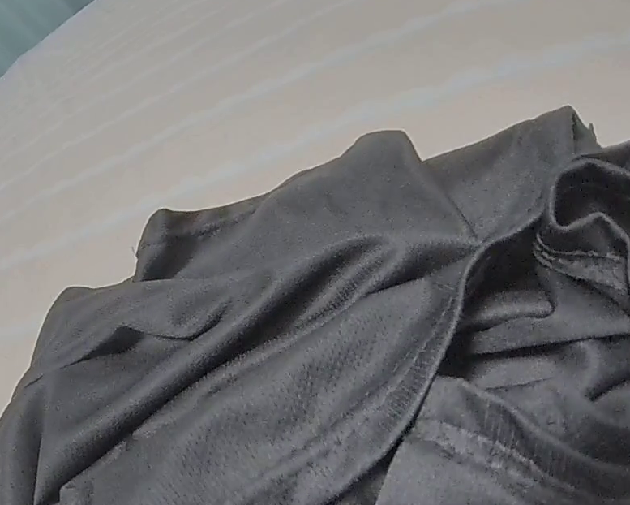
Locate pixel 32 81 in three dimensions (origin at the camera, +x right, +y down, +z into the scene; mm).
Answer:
(-553, -396, 743)

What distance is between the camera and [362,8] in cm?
32.5

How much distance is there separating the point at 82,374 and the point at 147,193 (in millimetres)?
154

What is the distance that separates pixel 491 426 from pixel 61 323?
196 millimetres

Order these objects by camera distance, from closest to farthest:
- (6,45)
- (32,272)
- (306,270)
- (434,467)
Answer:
(434,467), (306,270), (32,272), (6,45)

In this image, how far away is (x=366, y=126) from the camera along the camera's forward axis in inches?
9.28

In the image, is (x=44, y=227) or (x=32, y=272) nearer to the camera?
(x=32, y=272)

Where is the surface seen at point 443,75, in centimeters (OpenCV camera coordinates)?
(7.4, -9.6, 24.1)

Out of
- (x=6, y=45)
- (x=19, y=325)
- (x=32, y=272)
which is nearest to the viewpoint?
(x=19, y=325)

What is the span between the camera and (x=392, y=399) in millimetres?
113

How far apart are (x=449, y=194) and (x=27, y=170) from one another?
453 mm

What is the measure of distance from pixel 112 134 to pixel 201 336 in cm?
29.5

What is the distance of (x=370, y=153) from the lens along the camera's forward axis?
0.593 ft

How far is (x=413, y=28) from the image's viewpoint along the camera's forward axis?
0.926 ft

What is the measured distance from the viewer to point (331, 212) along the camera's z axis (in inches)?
6.98

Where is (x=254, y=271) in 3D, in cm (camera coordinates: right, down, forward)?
(-2.3, 0.7, 16.4)

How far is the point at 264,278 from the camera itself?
157 millimetres

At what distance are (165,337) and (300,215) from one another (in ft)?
0.25

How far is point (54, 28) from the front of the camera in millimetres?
1408

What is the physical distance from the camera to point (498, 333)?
0.13 metres

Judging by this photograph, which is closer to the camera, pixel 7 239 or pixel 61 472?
pixel 61 472

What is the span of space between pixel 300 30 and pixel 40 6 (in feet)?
5.29

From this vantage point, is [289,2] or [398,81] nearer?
[398,81]
